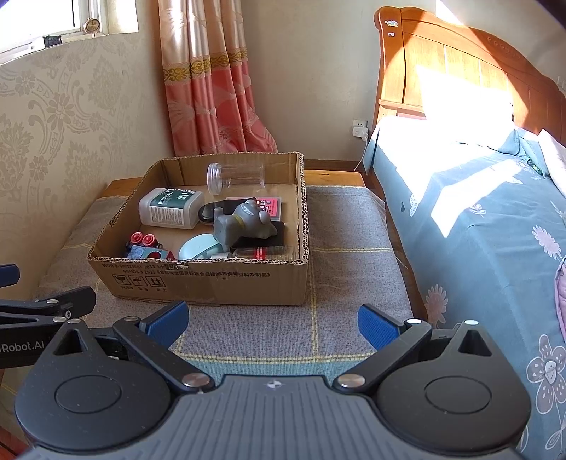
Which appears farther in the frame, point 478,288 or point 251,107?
point 251,107

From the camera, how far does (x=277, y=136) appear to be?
1422 mm

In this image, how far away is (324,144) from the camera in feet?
4.82

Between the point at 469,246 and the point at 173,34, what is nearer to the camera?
the point at 469,246

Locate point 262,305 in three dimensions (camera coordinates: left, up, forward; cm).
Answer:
(1.3, -7.3, 29.9)

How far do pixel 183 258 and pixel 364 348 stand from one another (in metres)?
0.23

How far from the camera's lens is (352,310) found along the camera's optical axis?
290 millimetres

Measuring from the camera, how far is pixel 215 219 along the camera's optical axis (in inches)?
12.00

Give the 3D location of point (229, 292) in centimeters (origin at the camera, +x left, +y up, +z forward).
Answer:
(4.7, -5.3, 27.5)

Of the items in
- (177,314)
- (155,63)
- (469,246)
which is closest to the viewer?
(177,314)

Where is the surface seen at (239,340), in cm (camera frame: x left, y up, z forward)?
(3.7, -10.5, 26.9)

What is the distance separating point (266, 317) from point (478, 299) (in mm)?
538

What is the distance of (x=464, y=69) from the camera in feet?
2.96

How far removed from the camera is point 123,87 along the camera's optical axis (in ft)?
1.73

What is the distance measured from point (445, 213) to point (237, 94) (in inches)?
36.39

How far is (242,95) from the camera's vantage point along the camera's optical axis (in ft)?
3.31

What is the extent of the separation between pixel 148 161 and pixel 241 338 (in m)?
0.70

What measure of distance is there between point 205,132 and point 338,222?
69.3 cm

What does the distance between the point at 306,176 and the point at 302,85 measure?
1020mm

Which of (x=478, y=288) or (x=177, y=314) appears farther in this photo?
(x=478, y=288)

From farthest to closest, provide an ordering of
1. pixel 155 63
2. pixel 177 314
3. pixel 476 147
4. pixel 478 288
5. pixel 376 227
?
1. pixel 476 147
2. pixel 155 63
3. pixel 478 288
4. pixel 376 227
5. pixel 177 314

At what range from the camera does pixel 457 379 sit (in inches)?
1.90

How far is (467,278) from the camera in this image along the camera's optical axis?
536 mm
